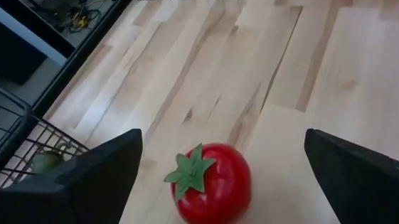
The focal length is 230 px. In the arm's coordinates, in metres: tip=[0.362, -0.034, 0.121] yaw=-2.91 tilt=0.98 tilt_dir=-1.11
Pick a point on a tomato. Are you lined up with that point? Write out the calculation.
Tomato: at (212, 181)
Where the gripper would land, going straight down: (261, 194)
Gap right in the picture ≈ -0.028 m
Gap up in the picture ≈ -0.001 m
Picture right, in the arm's axes = (cos(yaw), sin(yaw)) = (cos(-2.91), sin(-2.91)) = (-0.973, -0.230)
Picture up, in the arm's axes = (-sin(yaw), cos(yaw)) = (0.230, -0.973)
Move = gap right × picture right + gap up × picture up = -0.028 × (-0.973, -0.230) + (-0.001) × (0.230, -0.973) = (0.027, 0.007) m
Goal = tip + move = (0.362, -0.034) + (0.027, 0.007) = (0.389, -0.027) m
Distance to move = √(0.027² + 0.007²) = 0.028 m
Lined up (within 0.02 m)? 0.028 ≥ 0.02, so no
